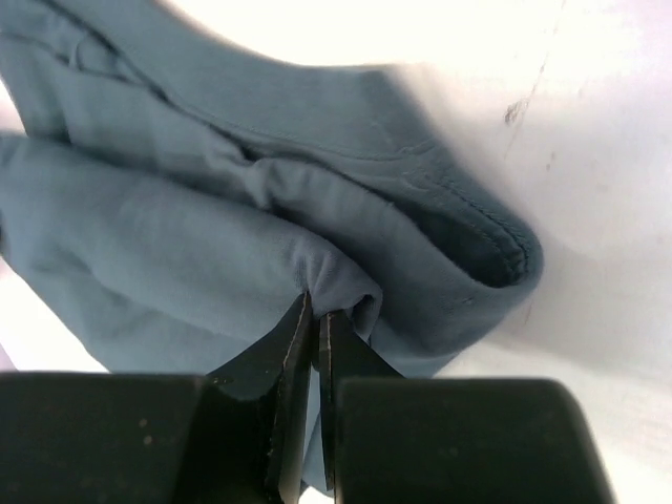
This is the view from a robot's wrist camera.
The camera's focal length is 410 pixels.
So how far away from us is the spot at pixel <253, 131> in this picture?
13.9 centimeters
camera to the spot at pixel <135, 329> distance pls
20.6 centimeters
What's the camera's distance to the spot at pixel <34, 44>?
18.9 centimeters
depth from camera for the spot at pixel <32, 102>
20.5 centimeters
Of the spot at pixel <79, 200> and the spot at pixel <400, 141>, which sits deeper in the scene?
The spot at pixel <79, 200>
